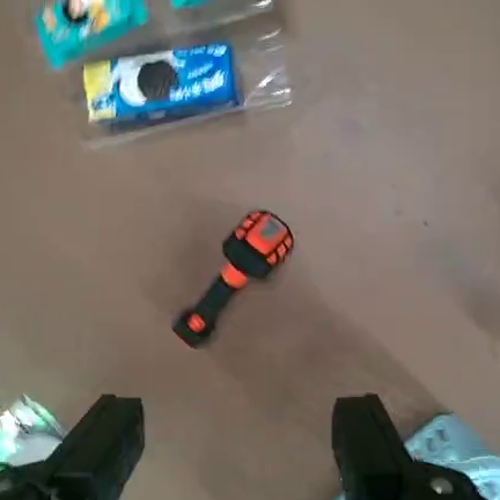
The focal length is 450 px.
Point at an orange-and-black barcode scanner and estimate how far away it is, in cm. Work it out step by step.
Location: (259, 243)
Edges: (175, 330), (281, 220)
Span in pixels = √((281 − 175)² + (330 − 220)²) = 153 px
True span ≈ 19.8 cm
Depth = focal length × true span ÷ span in pixels = 450 × 19.8 ÷ 153 = 58.2 cm
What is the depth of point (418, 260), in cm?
59.8
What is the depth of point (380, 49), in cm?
56.2
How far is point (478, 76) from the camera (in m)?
0.554
